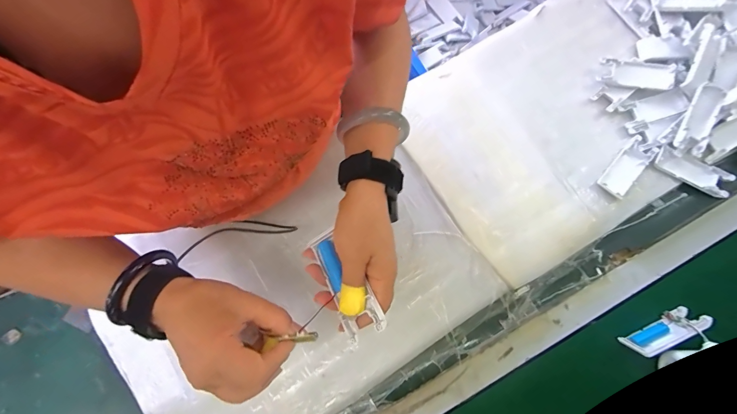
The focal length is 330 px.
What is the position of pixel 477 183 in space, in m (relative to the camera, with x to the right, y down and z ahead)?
(0.165, -0.035, 0.497)

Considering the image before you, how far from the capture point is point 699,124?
1.607ft

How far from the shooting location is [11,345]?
0.468 meters

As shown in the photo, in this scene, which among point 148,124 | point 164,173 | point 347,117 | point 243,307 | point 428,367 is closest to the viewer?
point 148,124

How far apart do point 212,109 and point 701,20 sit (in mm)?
718

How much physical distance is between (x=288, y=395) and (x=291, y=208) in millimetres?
259

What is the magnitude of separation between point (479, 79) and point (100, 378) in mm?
714

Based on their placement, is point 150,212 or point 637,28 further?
point 637,28

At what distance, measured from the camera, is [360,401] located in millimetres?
444

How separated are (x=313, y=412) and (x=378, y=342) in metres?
0.123

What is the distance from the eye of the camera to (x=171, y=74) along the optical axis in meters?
0.176

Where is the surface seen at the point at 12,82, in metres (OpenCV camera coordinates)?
(-0.165, -0.058, 0.152)

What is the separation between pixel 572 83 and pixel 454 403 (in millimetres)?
520

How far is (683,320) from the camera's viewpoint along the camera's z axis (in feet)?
1.461

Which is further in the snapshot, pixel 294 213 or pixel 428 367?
pixel 294 213

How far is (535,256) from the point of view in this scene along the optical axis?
0.477m

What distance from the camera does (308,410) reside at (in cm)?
43.7

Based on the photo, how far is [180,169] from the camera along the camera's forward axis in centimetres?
25.2

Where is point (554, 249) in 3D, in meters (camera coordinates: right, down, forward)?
(0.272, 0.062, 0.481)

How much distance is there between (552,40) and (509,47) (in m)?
0.073

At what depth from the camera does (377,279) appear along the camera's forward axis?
0.293 m

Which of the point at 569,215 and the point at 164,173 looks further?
the point at 569,215

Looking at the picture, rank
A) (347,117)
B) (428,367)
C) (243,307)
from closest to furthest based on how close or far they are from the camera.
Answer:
(243,307) < (347,117) < (428,367)
